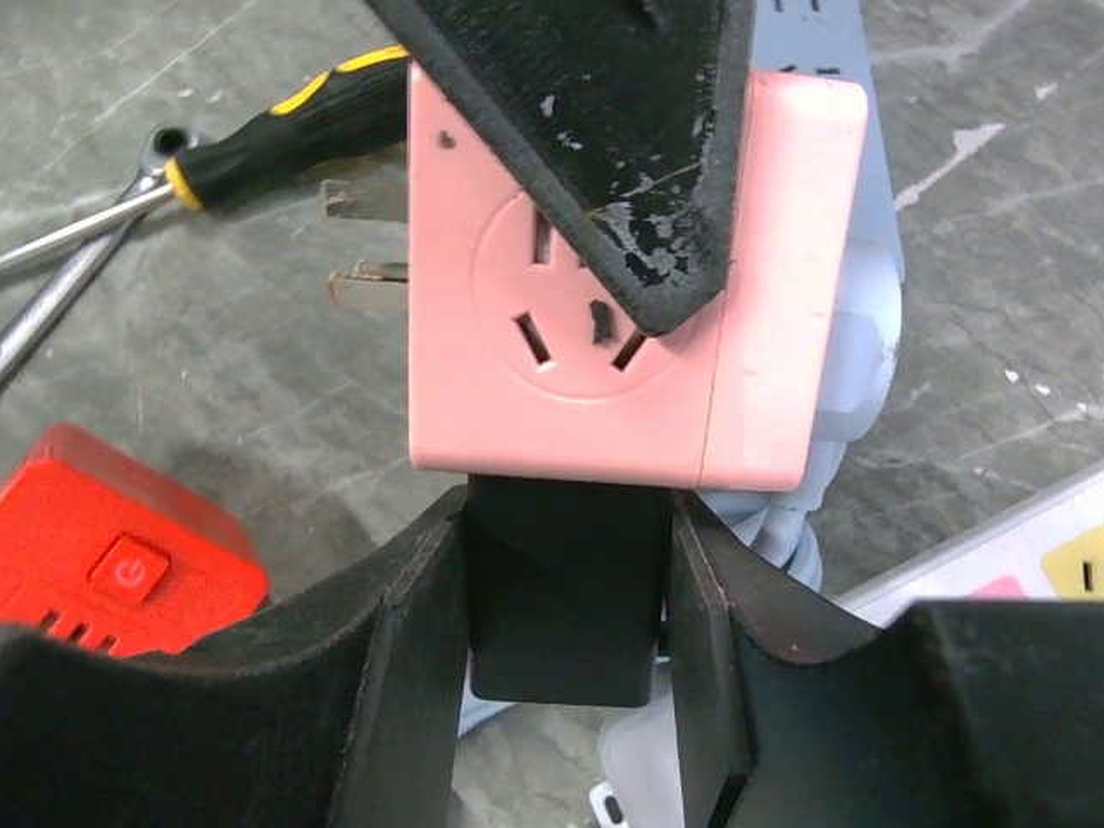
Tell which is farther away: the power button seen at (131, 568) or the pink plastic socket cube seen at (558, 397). The power button.
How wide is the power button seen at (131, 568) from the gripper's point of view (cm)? 1.2 cm.
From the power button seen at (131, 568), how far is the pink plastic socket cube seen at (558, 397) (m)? 0.122 m.
